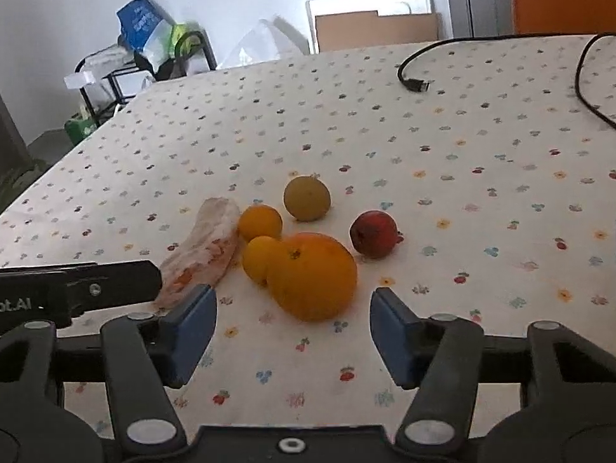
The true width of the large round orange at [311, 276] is 4.0 centimetres.
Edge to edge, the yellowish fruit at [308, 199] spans 2.7 centimetres.
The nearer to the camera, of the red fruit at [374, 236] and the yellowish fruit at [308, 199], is the red fruit.
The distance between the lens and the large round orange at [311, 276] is 20.1 centimetres.
